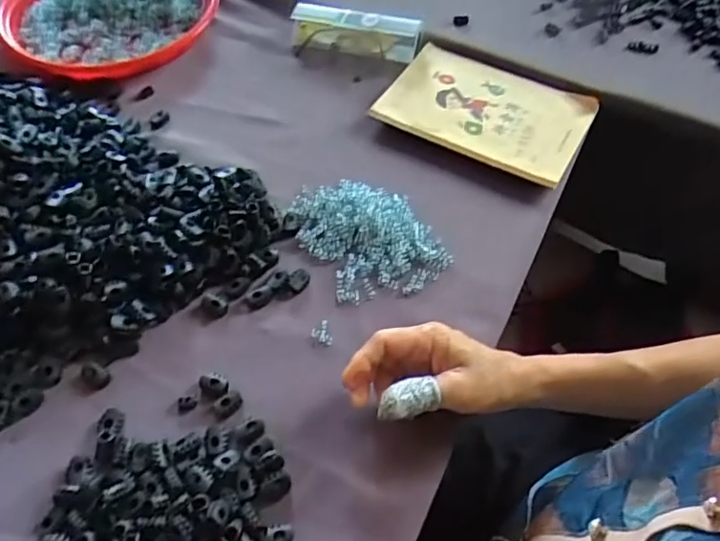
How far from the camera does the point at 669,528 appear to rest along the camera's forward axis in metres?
0.281

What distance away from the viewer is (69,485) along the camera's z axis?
40.6 centimetres

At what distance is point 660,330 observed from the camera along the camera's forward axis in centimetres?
91.2

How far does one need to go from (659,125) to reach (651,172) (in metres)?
0.078

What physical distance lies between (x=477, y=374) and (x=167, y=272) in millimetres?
266

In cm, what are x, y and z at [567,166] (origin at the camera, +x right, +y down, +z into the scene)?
(21.3, -10.6, 59.5)

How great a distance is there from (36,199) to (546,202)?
1.545 ft

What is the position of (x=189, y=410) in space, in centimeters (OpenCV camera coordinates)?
(-13.0, 10.7, 44.3)

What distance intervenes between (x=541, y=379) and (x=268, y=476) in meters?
0.205

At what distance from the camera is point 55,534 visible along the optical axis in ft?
1.250

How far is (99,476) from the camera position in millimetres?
410

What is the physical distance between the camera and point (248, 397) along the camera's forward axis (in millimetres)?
447

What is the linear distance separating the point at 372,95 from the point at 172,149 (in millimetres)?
228

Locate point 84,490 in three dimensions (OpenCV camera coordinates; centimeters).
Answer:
(-18.8, 15.1, 39.7)

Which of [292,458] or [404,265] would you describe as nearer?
[292,458]

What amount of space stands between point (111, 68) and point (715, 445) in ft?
2.181

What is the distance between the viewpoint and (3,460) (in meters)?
0.427

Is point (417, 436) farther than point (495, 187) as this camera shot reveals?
No

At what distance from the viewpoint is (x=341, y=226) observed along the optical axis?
0.538 meters

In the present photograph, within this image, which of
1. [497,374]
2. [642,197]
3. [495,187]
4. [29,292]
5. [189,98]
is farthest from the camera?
[642,197]

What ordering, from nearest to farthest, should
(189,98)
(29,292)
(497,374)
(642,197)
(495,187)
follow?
(497,374), (29,292), (495,187), (189,98), (642,197)

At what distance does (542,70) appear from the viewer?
2.214ft
